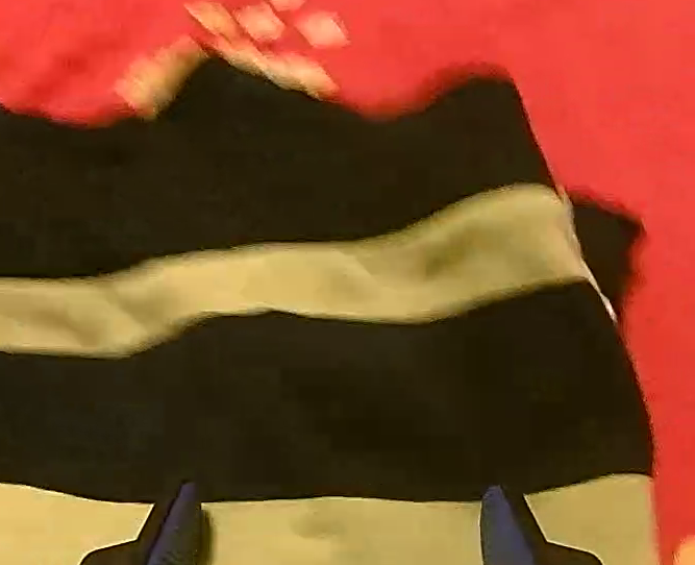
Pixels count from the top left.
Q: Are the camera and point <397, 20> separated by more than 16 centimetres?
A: Yep
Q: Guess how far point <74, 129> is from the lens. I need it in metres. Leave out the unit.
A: 0.23
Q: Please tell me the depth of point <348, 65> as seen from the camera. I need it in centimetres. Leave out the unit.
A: 24
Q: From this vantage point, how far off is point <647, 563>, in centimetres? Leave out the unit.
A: 10
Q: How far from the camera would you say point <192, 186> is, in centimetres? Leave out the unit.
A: 18
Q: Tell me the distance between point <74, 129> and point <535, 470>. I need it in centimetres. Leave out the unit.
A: 21
